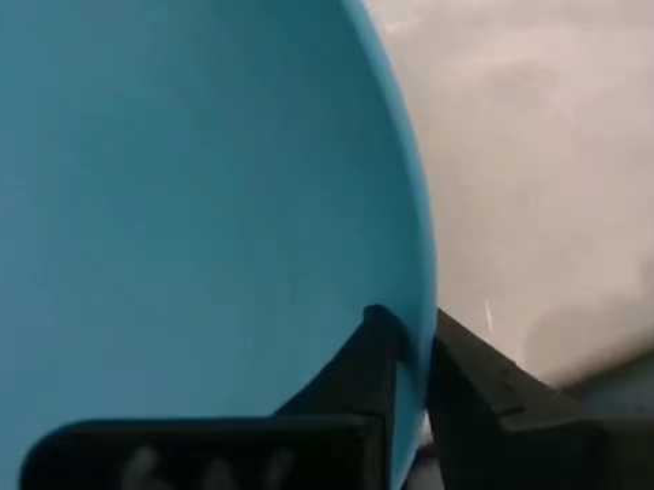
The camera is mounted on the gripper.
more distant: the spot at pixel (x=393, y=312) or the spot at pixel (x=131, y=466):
the spot at pixel (x=393, y=312)
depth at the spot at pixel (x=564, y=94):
11.6 cm
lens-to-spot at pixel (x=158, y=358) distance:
14.4 cm
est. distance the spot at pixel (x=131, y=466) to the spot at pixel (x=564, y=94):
12.8 cm
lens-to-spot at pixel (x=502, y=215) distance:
13.1 cm
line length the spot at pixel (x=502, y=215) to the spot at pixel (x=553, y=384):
8.8 cm
